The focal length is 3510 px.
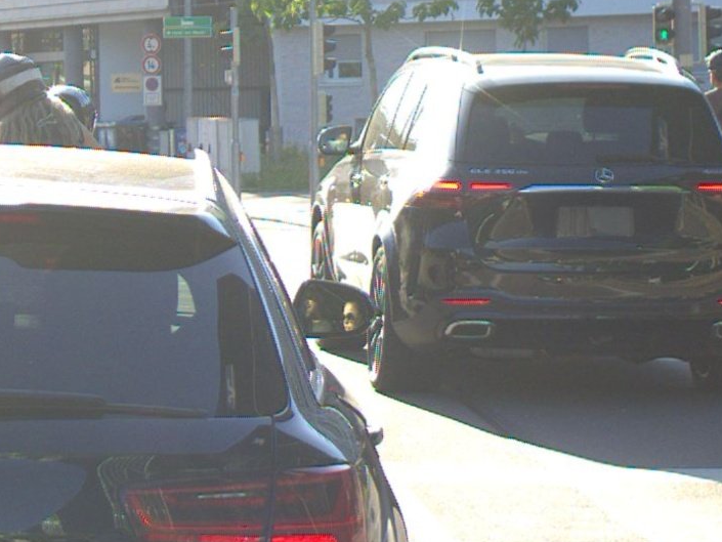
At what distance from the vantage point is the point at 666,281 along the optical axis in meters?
16.9

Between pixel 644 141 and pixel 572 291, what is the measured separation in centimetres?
80

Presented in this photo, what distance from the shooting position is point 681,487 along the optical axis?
1429 centimetres

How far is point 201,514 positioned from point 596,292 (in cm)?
1111

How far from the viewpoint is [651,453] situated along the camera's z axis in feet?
50.8

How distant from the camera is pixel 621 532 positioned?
42.4ft

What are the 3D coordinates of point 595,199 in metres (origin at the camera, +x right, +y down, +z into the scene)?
(1.13, -0.34, 16.99)

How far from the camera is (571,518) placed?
1323 centimetres

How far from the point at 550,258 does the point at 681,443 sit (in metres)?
1.43

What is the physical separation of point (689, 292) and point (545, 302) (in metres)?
0.69

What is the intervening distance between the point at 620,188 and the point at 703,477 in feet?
8.59

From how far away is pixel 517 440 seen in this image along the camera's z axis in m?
16.1

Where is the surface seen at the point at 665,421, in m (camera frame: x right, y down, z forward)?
(1.45, 0.71, 16.95)

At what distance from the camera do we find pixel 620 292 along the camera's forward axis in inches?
665

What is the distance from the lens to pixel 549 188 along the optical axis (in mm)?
16988

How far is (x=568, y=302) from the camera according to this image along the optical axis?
1694cm

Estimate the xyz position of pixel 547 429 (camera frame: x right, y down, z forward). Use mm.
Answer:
(869, 738, 16562)
